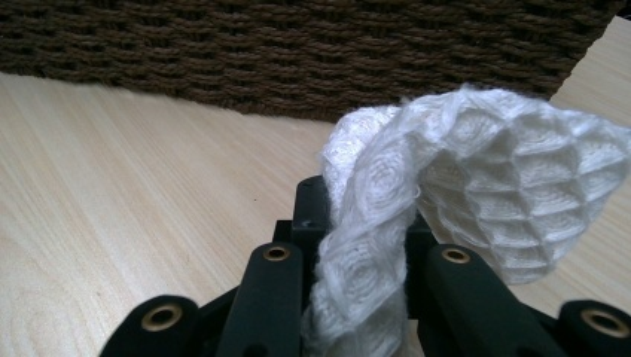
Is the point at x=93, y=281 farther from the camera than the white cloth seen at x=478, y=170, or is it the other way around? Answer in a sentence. Depth comparison of the point at x=93, y=281 and the white cloth seen at x=478, y=170: the farther is the point at x=93, y=281.
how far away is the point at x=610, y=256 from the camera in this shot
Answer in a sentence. The camera is separated from the point at x=610, y=256 by 0.174 meters.
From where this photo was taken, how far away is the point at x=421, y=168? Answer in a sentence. The distance from the camera to the point at x=421, y=168 is 0.076 meters.
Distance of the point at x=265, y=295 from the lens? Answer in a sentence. The distance from the camera to the point at x=265, y=295 comes out to 0.059 meters.
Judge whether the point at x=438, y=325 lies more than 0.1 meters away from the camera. Nope.
